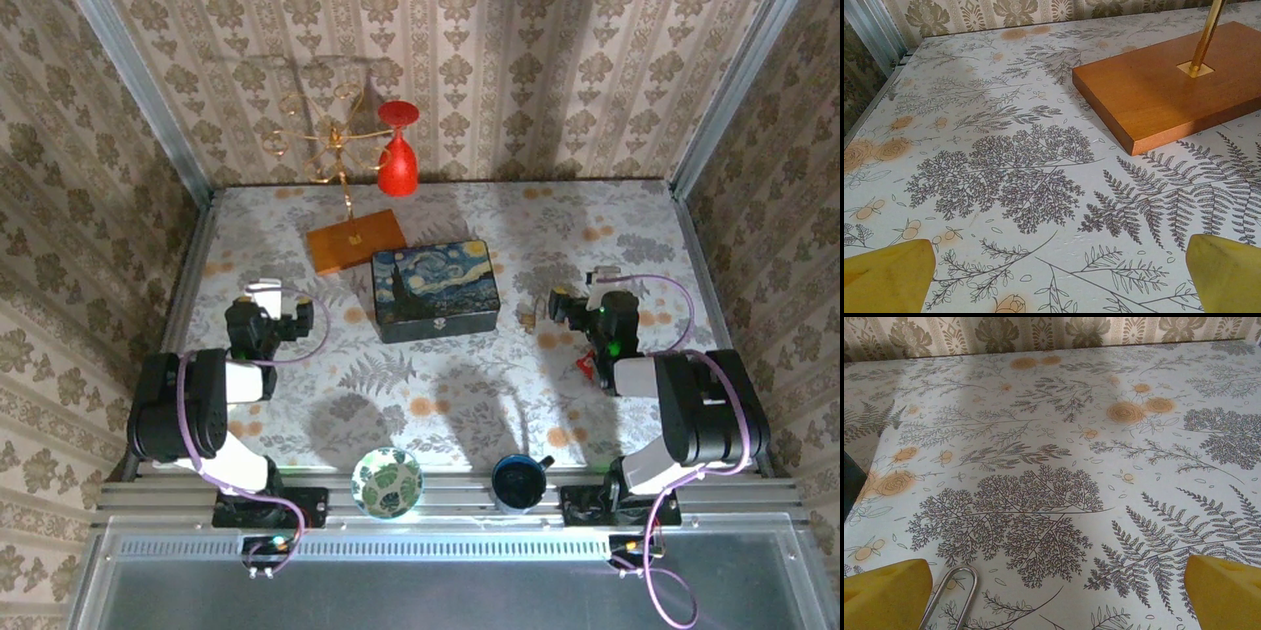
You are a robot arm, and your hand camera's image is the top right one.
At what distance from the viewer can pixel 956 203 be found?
19.3 cm

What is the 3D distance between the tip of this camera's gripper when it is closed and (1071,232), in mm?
77

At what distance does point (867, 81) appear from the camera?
38.8 cm

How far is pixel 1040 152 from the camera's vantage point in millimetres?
219

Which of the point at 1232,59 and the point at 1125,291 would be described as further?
the point at 1232,59

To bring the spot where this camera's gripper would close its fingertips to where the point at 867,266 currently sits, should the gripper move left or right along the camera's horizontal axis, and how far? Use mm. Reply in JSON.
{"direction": "left", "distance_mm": 55}

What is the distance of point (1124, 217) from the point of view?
0.172 meters

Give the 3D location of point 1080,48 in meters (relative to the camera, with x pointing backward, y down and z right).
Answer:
(-0.332, -0.143, 0.033)

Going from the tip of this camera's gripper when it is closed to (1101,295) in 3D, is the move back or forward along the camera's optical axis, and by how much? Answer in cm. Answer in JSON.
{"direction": "forward", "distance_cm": 4.9}

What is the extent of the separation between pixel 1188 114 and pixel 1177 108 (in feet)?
0.033

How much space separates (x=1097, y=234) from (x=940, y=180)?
13.4cm

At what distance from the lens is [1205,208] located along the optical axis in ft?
0.556

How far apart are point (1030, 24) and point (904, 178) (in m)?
0.318

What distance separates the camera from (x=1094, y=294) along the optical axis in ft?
0.469

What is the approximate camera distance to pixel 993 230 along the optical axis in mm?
175

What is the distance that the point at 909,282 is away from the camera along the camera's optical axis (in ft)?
0.265

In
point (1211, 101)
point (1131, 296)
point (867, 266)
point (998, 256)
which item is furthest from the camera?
point (1211, 101)

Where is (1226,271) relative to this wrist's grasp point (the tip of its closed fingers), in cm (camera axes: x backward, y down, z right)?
(2.1, -0.1, 4.8)

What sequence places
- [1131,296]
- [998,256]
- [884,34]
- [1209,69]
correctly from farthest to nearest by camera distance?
[884,34] > [1209,69] > [998,256] > [1131,296]

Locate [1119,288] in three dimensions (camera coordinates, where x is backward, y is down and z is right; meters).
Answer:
(-0.144, 0.075, 0.037)

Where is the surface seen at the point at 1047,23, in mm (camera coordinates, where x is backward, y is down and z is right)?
(-406, -215, -12)

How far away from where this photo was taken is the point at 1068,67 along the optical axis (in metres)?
0.304

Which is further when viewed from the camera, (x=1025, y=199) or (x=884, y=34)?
(x=884, y=34)

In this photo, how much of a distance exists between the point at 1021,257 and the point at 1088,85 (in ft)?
0.544

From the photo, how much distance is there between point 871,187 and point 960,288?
12.7 centimetres

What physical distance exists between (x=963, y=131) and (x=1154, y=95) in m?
0.183

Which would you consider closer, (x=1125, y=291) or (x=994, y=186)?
(x=1125, y=291)
